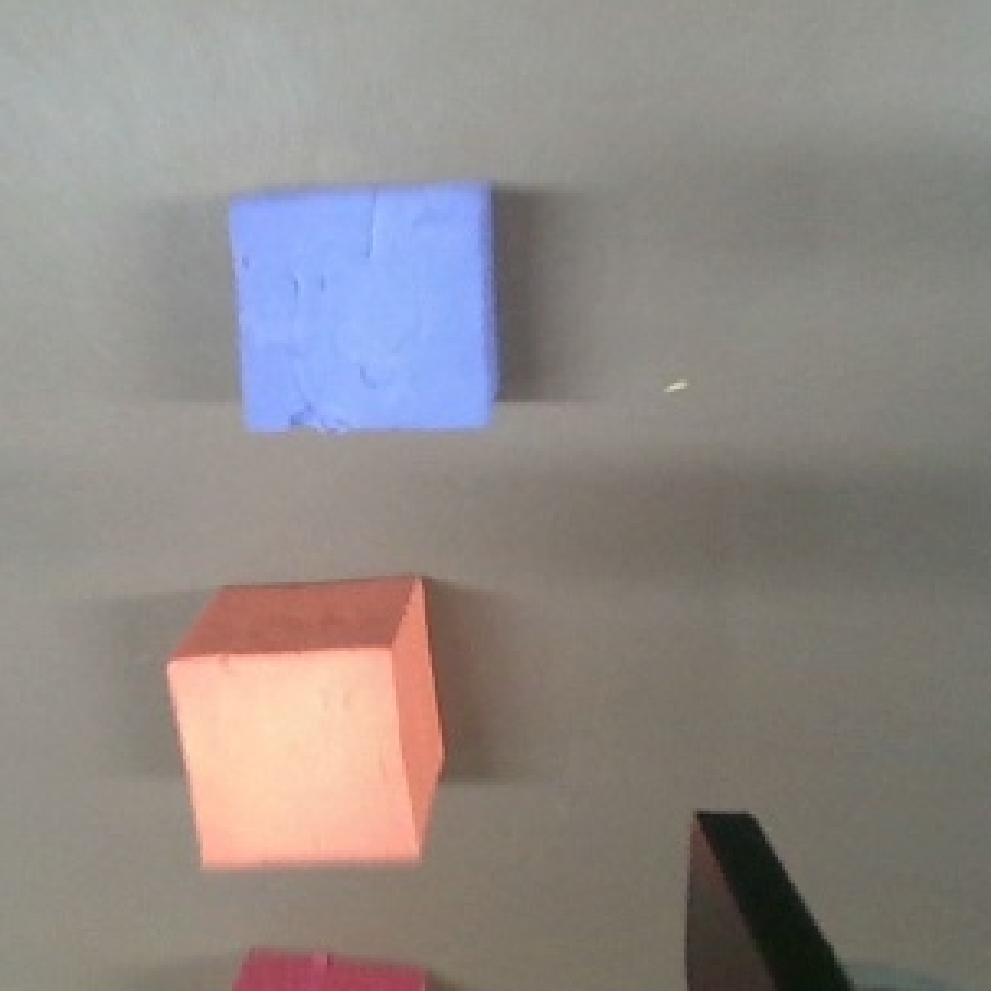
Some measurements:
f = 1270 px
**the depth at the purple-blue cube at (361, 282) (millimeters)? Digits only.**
308

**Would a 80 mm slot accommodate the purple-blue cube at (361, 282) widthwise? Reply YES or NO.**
YES.

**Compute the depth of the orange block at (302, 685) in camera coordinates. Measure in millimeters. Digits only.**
337

